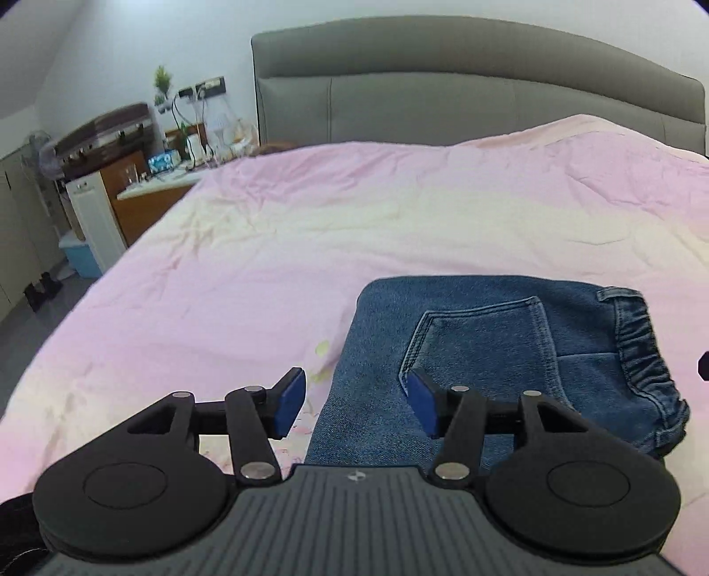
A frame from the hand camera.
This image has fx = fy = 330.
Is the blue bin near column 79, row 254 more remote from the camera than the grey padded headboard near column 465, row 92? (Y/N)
Y
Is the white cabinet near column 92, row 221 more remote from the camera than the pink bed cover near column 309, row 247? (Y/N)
Y
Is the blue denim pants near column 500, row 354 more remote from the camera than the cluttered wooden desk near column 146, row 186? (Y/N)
N
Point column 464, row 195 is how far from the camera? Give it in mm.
approximately 564 millimeters
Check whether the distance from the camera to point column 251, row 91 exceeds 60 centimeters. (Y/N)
Y
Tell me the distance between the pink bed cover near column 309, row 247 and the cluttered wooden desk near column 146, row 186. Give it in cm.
approximately 107.2 centimeters
